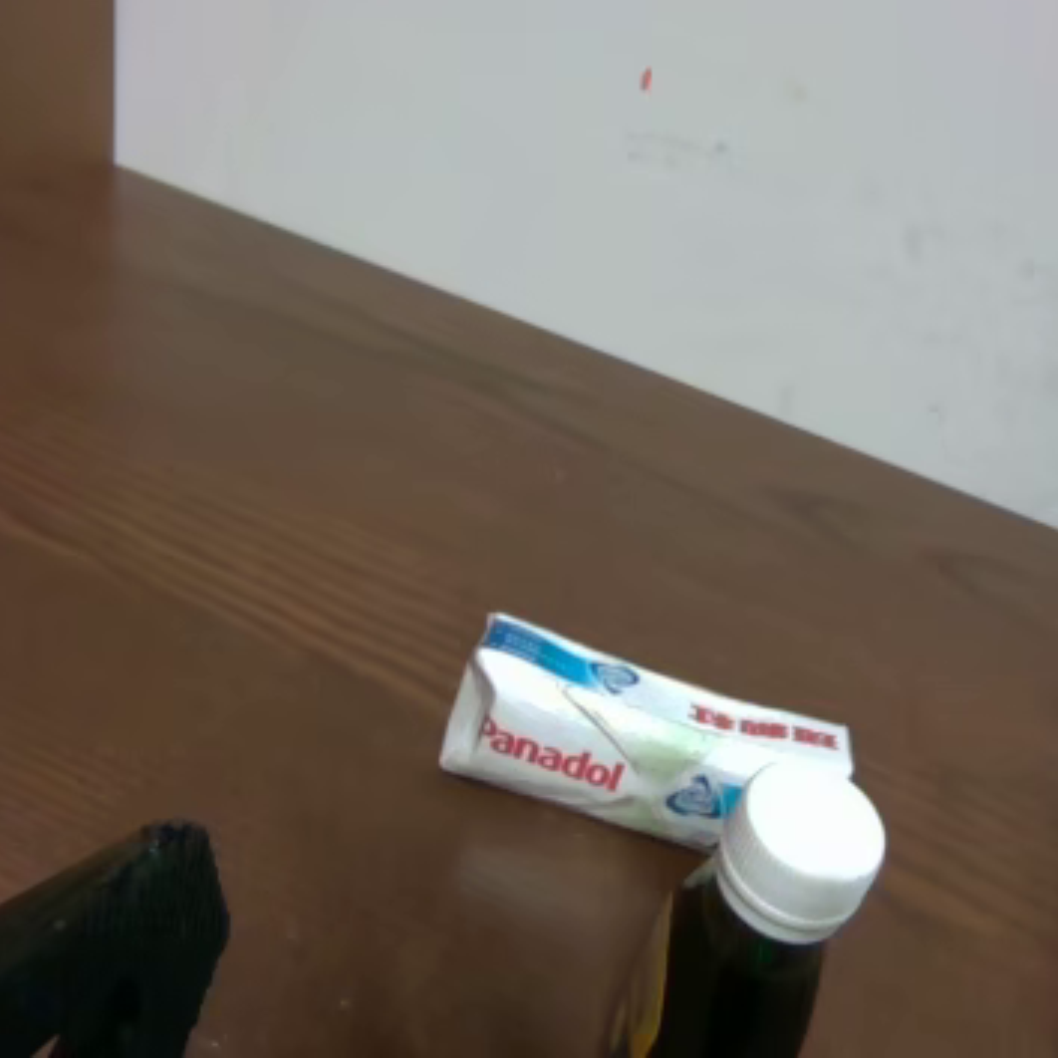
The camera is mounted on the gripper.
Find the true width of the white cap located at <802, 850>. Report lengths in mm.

29 millimetres.

